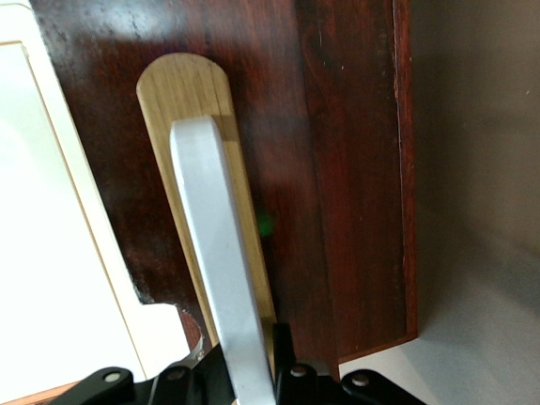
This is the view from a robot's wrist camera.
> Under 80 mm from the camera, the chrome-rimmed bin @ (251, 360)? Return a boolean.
I can't tell, because I don't see any chrome-rimmed bin.
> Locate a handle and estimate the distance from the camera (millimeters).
(222, 278), 120 mm
